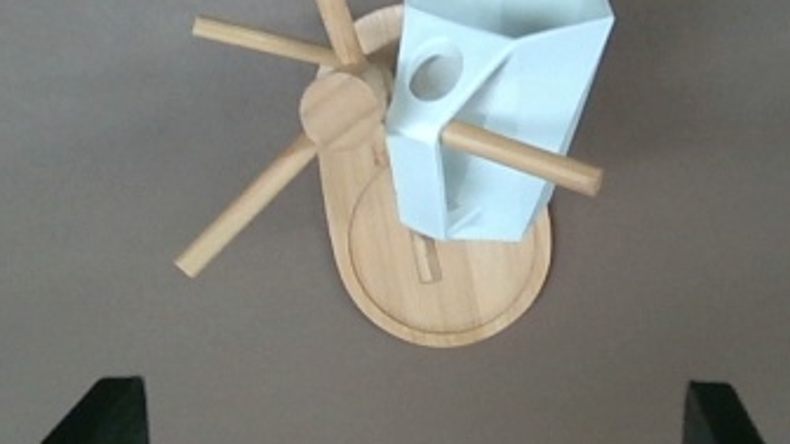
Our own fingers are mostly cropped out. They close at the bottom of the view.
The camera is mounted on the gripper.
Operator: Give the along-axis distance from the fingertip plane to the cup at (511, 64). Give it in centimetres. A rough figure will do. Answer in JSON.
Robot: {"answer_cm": 16}
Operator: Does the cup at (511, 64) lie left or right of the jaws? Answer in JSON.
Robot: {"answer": "right"}
